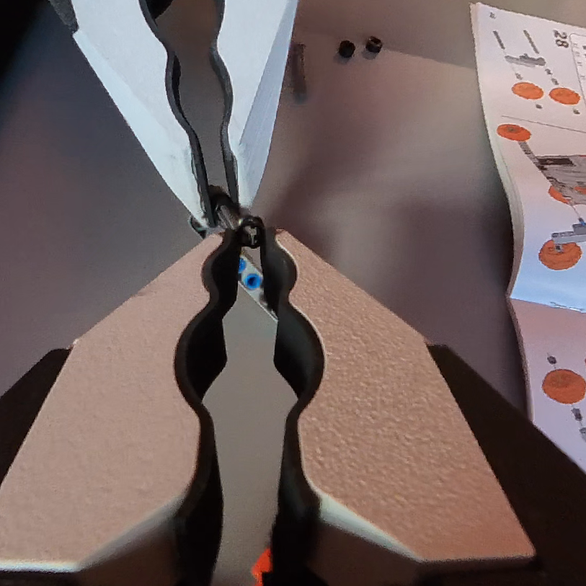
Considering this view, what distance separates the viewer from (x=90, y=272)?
0.654 ft

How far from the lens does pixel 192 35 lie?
266mm

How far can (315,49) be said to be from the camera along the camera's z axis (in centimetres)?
27.8

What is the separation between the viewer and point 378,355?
0.095 m

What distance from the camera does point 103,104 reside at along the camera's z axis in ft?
0.772

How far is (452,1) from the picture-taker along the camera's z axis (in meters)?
0.320

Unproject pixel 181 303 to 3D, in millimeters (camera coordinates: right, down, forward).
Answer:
(-21, 2, 105)

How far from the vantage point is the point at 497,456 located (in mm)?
78

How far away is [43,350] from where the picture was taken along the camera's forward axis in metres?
0.183

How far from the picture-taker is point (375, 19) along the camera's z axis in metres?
0.298
